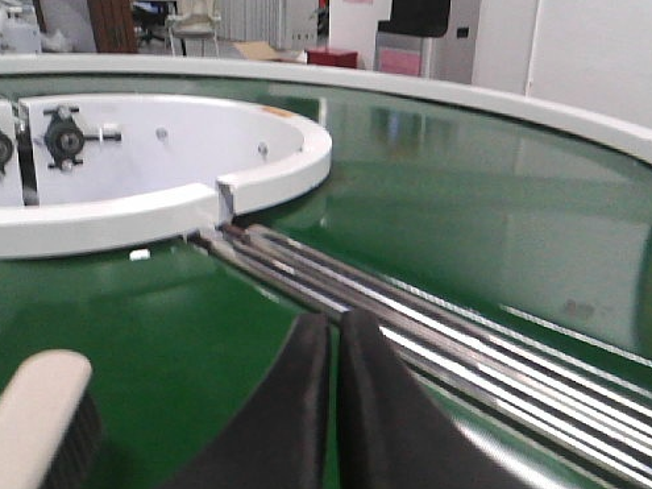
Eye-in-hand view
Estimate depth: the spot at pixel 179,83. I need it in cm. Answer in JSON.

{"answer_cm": 150.5}

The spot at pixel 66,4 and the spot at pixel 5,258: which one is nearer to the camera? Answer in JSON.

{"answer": "spot at pixel 5,258"}

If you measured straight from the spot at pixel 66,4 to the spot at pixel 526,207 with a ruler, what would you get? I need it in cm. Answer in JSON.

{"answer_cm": 179.0}

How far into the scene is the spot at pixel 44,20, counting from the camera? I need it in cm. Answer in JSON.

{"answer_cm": 221.4}

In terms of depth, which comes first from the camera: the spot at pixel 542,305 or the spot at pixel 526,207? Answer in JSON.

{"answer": "spot at pixel 542,305"}

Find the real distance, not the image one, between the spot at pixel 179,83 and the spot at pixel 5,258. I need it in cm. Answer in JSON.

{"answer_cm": 100.5}

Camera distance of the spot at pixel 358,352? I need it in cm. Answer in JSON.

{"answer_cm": 10.9}

